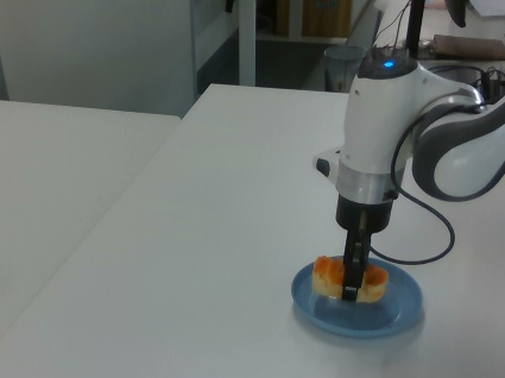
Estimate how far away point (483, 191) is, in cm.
85.0
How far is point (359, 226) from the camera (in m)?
1.001
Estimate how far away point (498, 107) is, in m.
0.802
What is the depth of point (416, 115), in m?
0.910
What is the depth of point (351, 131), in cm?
92.5
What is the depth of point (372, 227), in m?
1.001
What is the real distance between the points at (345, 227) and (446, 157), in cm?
21.5
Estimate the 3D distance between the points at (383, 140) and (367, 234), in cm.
14.9
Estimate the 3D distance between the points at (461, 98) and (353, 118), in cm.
12.8
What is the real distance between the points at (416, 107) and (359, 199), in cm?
13.7
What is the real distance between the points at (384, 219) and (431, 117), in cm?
17.2
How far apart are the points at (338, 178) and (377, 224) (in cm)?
8.4
